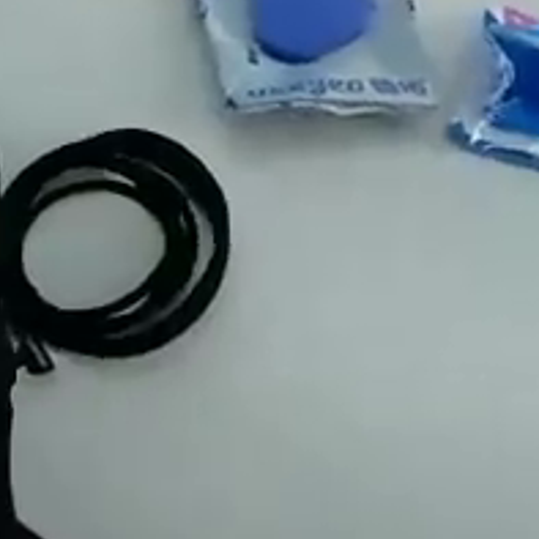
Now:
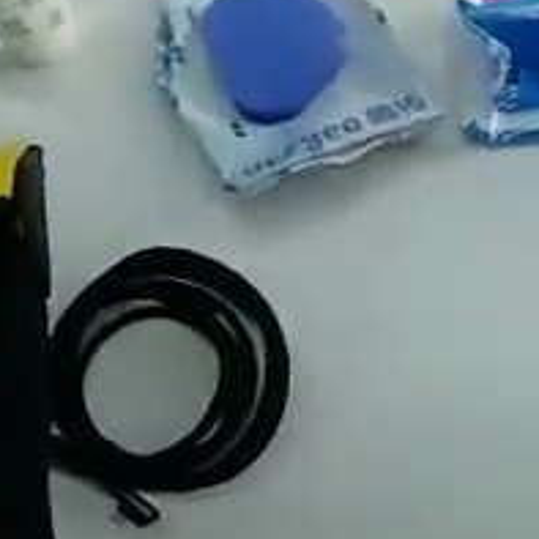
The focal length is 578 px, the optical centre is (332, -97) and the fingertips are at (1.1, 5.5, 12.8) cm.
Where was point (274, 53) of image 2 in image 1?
[306, 3]
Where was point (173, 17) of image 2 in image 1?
out of view
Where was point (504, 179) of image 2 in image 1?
[475, 181]
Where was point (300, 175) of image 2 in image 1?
[297, 111]
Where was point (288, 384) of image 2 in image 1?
[221, 284]
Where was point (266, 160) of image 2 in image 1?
[271, 88]
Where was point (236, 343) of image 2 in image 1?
[185, 234]
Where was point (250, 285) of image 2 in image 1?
[217, 188]
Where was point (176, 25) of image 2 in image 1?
out of view
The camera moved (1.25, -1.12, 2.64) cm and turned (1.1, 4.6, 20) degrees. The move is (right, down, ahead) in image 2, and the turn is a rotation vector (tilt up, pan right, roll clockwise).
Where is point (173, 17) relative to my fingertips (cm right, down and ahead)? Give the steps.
In image 1: out of view, so can't triangulate
Depth by eye ≈ 35.3 cm
Right of the camera ≈ -10.1 cm
Down from the camera ≈ 7.3 cm
From the fingertips = (right, down, depth) - fingertips = (-10.1, 7.3, 35.3) - (1.1, 5.5, 12.8) = (-11.2, 1.8, 22.5) cm
Between the fingers? no
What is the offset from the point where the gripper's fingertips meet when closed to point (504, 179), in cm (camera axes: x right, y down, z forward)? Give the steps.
In image 1: (475, 181)
Lens distortion: too large to triangulate
Depth by eye ≈ 22.6 cm
Right of the camera ≈ 7.6 cm
Down from the camera ≈ 12.1 cm
From the fingertips = (right, down, depth) - fingertips = (7.6, 12.1, 22.6) - (1.1, 5.5, 12.8) = (6.5, 6.6, 9.8) cm
Between the fingers? no
